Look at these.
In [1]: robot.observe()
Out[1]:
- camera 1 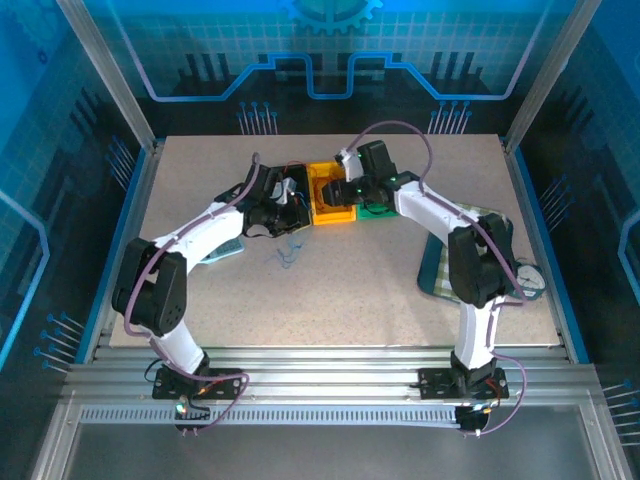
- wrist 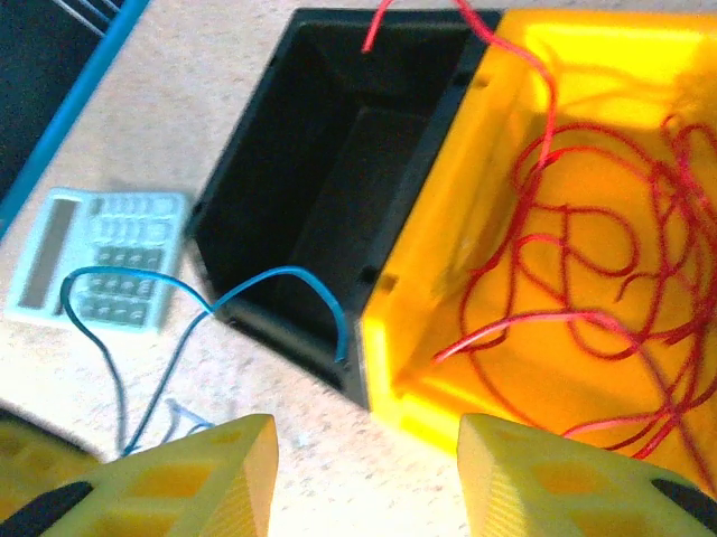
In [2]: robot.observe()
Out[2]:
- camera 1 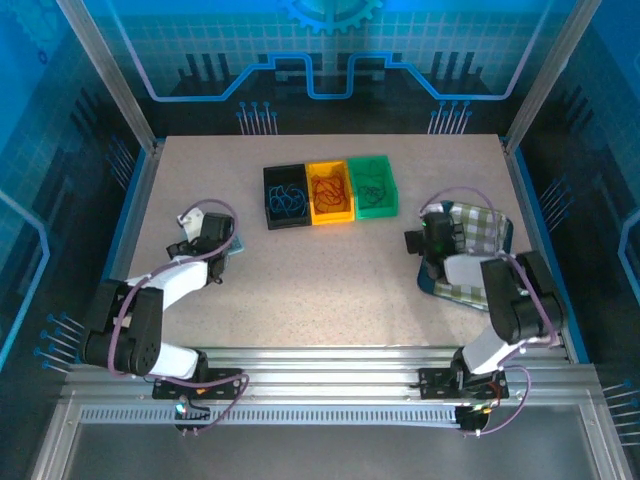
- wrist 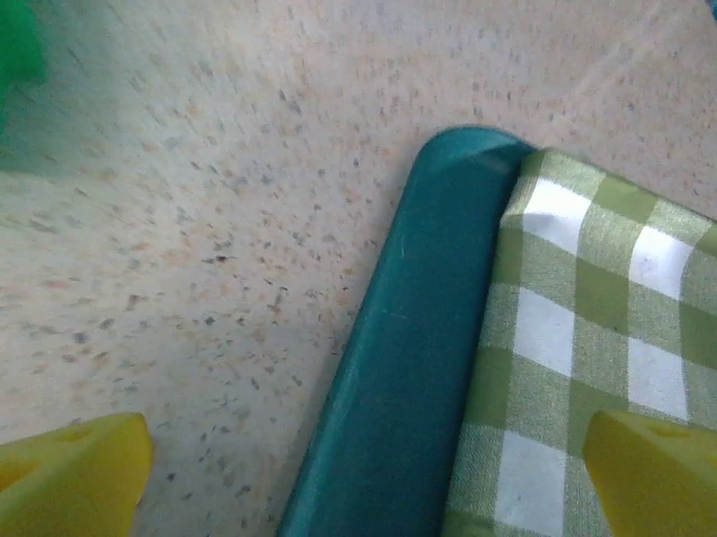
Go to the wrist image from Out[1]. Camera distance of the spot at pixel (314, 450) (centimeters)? 24.6 cm.
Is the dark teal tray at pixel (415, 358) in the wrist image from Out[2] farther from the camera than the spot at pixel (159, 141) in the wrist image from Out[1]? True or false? False.
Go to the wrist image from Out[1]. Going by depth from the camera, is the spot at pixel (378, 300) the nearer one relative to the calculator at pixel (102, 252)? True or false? True.
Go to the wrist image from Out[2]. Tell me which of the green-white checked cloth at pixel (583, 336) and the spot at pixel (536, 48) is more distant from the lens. The spot at pixel (536, 48).
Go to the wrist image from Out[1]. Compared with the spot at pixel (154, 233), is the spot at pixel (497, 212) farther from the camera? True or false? False.
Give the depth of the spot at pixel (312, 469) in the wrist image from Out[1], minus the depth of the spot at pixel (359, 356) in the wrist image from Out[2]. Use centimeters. 11.4 cm.
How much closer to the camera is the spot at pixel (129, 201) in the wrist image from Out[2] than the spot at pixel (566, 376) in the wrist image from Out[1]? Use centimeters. 6.1 cm.
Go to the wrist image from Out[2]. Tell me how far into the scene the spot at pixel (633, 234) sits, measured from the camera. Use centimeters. 17.3 cm.
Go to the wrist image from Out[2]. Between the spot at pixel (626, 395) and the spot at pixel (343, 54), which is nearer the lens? The spot at pixel (626, 395).
